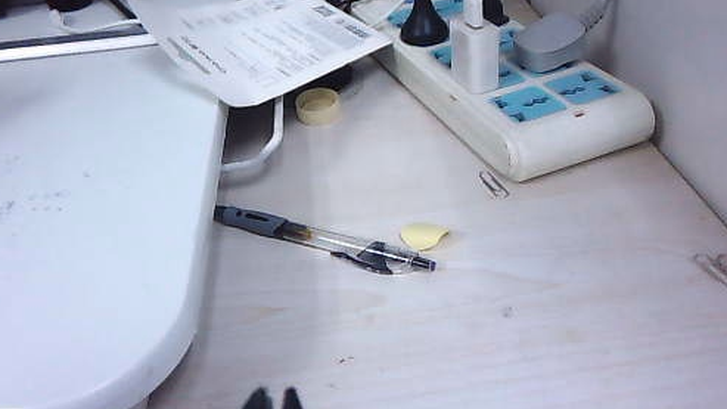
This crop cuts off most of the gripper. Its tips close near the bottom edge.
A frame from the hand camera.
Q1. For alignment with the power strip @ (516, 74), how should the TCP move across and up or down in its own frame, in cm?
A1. Go 11.6 centimetres right and 10.7 centimetres down.

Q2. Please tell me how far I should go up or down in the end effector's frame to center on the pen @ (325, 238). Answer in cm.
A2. The gripper should go 15.4 centimetres down.

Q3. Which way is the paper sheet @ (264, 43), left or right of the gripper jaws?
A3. Left, as far as I can tell.

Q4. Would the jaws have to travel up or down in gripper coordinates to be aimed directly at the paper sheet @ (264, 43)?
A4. It's down in the gripper's frame.

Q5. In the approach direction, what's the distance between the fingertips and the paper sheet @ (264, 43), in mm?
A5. 359 millimetres forward.

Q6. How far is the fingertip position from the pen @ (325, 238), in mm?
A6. I estimate 268 millimetres.

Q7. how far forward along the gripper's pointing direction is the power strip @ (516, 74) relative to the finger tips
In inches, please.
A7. Around 12.9 inches forward.

